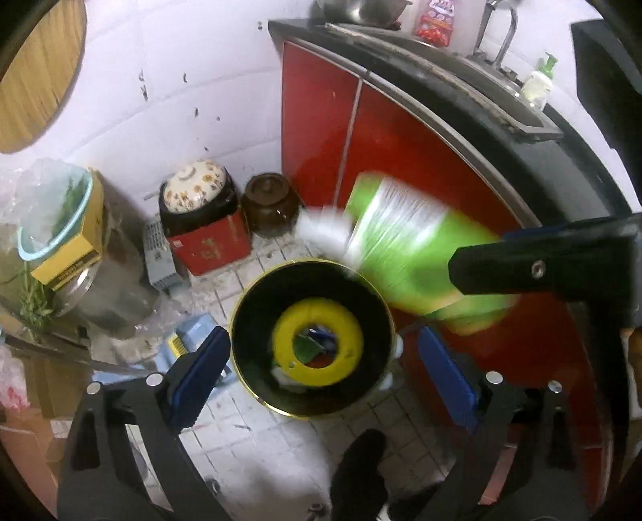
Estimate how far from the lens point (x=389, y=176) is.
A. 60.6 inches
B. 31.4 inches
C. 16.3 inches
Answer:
C
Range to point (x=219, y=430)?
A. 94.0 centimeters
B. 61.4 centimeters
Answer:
B
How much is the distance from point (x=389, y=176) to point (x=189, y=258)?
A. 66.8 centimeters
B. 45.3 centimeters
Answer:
A
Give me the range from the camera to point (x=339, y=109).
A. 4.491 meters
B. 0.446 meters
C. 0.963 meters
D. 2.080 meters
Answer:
B
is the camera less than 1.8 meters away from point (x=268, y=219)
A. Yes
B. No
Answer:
A
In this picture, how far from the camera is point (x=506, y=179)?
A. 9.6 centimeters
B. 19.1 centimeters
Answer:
B
